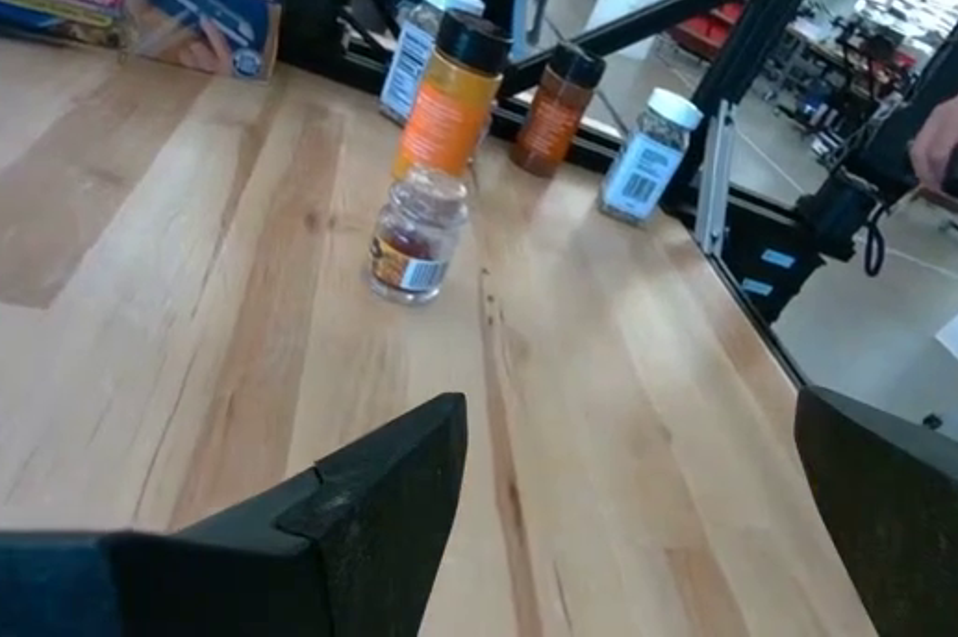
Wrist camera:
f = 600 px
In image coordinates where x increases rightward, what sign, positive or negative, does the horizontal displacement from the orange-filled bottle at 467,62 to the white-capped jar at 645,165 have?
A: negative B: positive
B
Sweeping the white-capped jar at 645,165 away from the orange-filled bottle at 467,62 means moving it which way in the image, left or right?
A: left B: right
B
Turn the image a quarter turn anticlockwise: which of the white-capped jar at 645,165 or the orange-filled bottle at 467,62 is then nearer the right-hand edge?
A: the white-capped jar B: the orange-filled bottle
A
